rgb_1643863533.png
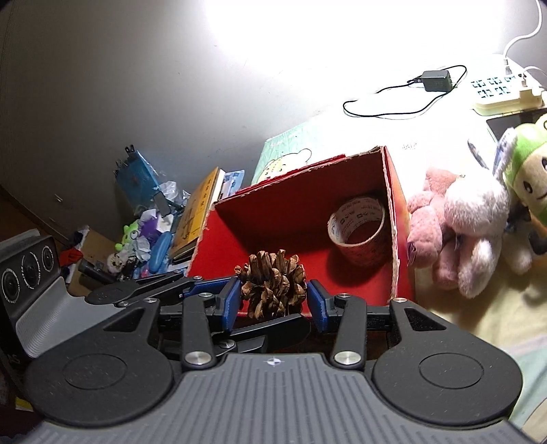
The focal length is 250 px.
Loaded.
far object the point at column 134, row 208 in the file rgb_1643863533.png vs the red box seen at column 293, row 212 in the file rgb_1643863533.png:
point at column 134, row 208 in the file rgb_1643863533.png
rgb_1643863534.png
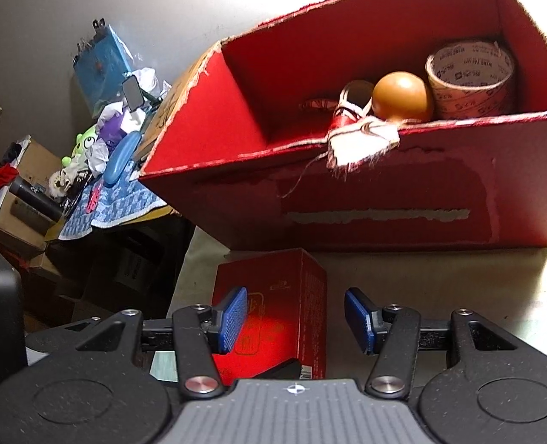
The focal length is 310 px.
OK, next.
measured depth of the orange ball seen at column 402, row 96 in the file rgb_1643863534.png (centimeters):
23.7
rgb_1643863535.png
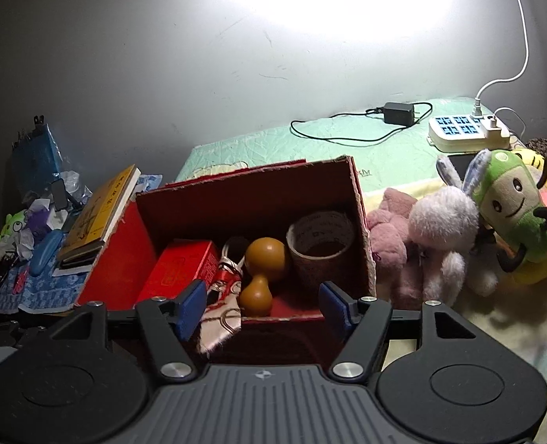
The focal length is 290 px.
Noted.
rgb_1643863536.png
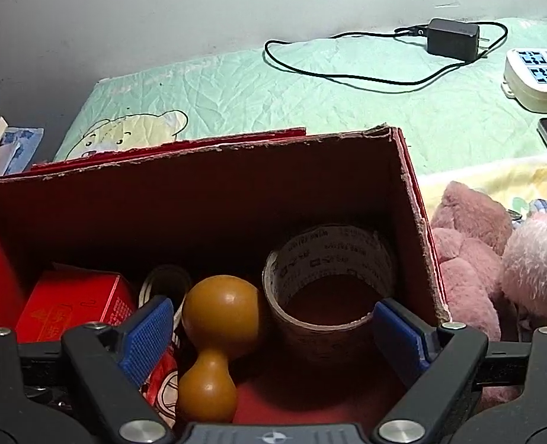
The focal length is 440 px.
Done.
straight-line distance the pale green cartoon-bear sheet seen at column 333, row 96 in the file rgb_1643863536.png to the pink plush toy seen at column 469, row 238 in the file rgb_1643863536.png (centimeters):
27.9
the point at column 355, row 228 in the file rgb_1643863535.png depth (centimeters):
32.9
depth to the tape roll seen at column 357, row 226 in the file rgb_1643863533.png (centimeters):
38.1
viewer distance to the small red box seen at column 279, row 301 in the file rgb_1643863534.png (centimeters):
21.5
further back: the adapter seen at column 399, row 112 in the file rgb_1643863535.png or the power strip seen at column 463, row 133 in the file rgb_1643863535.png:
adapter
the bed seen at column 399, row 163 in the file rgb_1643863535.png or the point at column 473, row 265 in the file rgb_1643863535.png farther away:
bed seen at column 399, row 163 in the file rgb_1643863535.png
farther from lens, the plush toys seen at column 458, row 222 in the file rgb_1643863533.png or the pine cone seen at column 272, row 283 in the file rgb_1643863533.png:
plush toys
